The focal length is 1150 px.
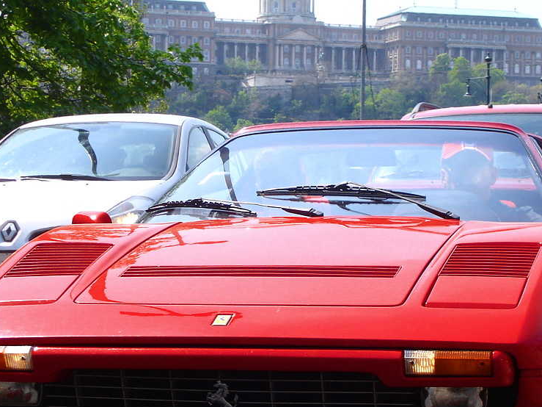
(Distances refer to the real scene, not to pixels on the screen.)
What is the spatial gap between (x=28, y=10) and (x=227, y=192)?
16.5m

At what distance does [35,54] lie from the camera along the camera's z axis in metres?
21.5

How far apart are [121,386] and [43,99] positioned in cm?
1831

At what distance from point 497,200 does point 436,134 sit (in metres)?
0.48

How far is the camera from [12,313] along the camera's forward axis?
3.20 meters

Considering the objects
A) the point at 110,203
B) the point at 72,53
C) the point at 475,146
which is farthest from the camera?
the point at 72,53

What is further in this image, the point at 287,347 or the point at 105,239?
the point at 105,239

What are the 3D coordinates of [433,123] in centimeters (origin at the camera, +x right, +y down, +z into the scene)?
(62, -31, 442)

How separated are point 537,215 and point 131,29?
22282 millimetres

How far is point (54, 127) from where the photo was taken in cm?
937

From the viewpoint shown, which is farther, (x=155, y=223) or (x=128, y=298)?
(x=155, y=223)

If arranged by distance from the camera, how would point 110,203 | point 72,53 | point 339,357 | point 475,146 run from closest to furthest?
point 339,357 → point 475,146 → point 110,203 → point 72,53

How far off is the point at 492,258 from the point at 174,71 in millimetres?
20571

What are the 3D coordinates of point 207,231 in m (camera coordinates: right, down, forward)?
(-0.20, 0.09, 3.70)

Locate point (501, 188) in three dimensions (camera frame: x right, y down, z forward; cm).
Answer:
(80, -5, 399)

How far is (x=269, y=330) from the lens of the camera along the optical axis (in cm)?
291

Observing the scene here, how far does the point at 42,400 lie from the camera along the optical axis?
10.2ft

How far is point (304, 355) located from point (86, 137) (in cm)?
651

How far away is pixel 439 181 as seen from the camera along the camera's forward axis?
160 inches

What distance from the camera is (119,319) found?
9.99ft

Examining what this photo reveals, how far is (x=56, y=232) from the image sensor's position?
3873 millimetres

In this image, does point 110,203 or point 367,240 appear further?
point 110,203

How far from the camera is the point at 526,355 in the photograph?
2.83m
